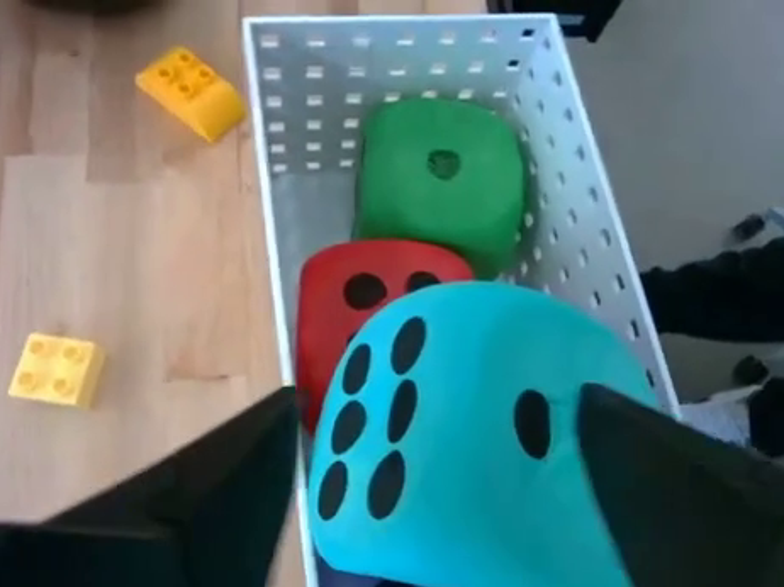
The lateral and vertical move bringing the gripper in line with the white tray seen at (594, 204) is 7.4 cm to the right and 1.8 cm up.
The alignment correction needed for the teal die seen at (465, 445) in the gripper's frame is 0.5 cm to the right and 1.3 cm down.
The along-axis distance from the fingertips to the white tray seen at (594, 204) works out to 13.8 cm.
